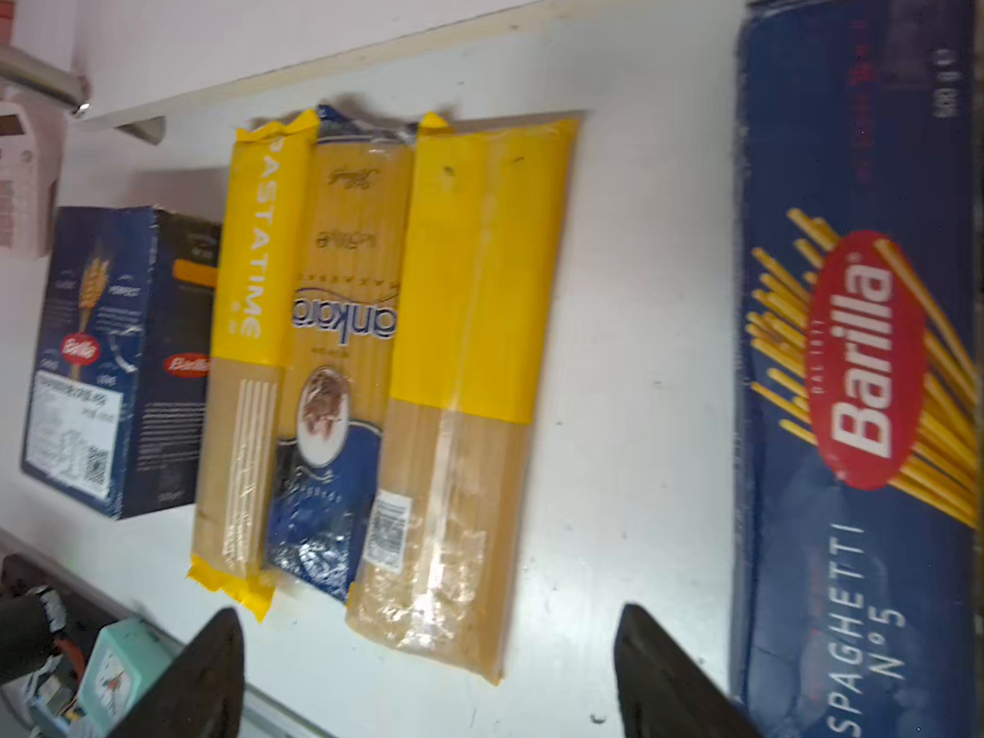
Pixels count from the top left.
To drag the blue Barilla spaghetti box located at (859,183) toward the centre of the photo, which way should it be pulled, left or right? Return JSON. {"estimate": "left"}
Would someone who claims the blue Barilla spaghetti box located at (859,183) lies right of the image centre be mistaken? Return JSON. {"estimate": "no"}
